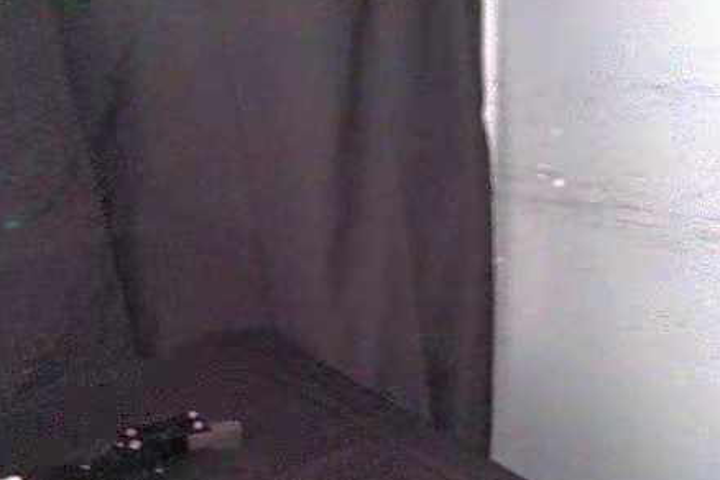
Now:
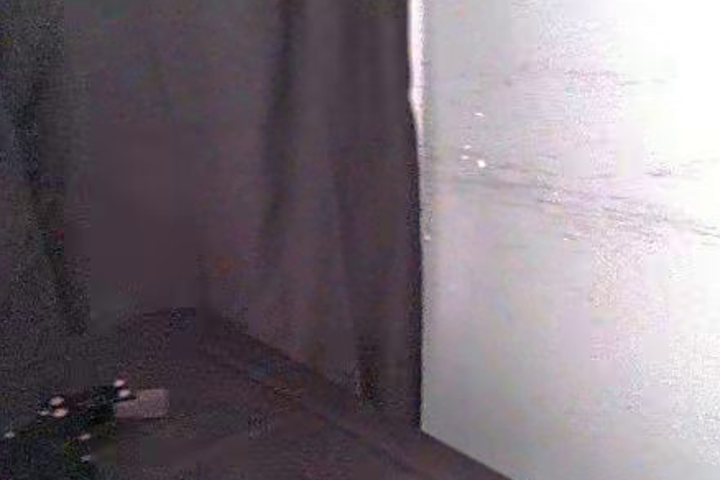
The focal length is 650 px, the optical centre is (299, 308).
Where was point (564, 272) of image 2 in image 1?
[651, 295]
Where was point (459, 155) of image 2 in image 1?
[535, 174]
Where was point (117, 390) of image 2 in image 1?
[191, 421]
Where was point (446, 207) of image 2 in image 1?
[521, 227]
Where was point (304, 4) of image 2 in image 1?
[376, 21]
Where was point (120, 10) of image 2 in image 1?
[193, 32]
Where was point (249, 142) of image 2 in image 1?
[318, 161]
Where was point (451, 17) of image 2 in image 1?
[528, 30]
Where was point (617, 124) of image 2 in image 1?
[713, 140]
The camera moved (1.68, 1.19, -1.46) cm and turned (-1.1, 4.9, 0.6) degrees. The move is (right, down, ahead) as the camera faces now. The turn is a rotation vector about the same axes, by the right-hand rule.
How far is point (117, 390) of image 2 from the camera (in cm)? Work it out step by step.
Match in image 1: (191, 421)
Lens distortion: small
Without the rotation = (191, 421) rotated by (1.1, -4.9, -0.6) degrees = (135, 412)
Disparity in y = 412 - 390 = 22 px
Pixels from centre = 412 - 308 = 104 px
Depth = (focal length * move down - pixels from centre * move ahead) / disparity = (650 * 1.19 - 104 * (-1.46)) / 22 = (773.5 - (-151.84)) / 22 = 925.34 / 22 = 42.1 cm
